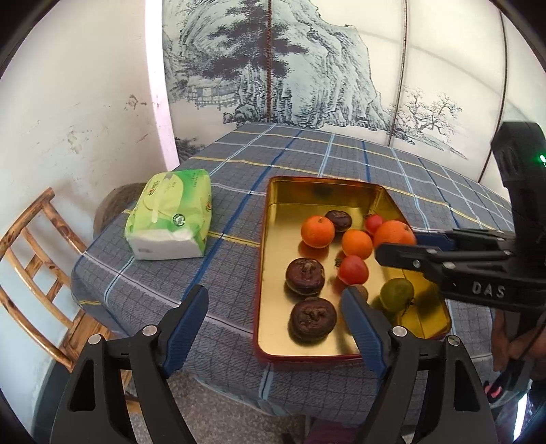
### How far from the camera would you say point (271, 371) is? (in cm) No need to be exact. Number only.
15

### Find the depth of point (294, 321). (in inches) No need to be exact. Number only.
7

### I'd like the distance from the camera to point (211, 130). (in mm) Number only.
834

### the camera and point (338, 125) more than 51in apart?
no

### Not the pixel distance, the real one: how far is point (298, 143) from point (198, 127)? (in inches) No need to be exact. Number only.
22

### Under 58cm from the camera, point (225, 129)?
no

